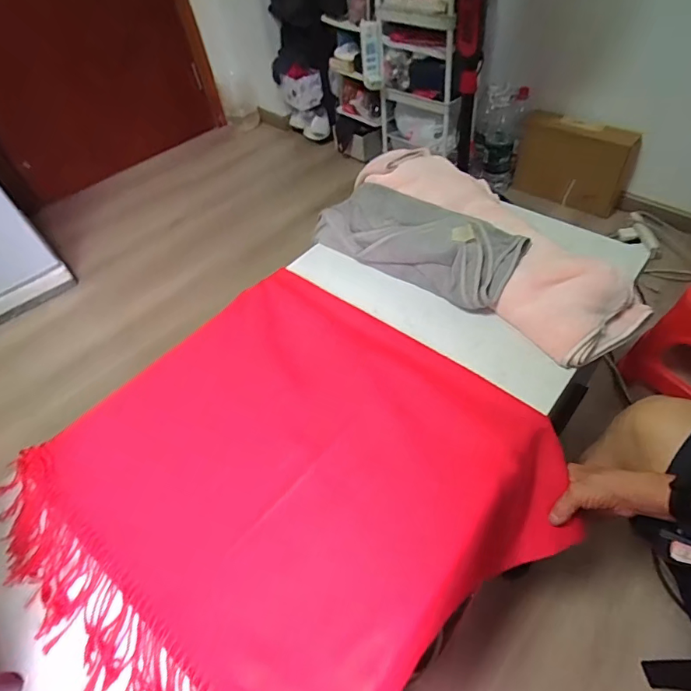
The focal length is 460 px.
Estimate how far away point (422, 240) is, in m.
0.720
